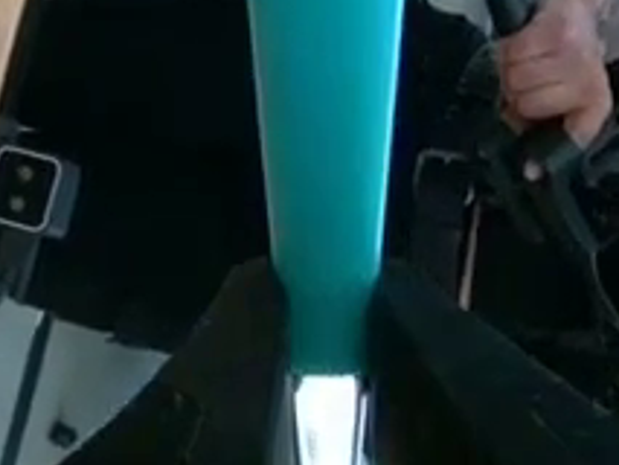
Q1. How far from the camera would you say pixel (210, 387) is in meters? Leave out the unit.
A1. 0.075

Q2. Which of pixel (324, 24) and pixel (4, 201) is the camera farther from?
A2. pixel (4, 201)

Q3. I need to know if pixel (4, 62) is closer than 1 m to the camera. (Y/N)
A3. Y

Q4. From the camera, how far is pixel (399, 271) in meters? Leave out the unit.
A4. 0.105

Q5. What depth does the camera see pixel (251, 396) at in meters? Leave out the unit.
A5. 0.074

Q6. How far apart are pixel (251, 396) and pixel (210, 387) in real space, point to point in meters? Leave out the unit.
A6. 0.004

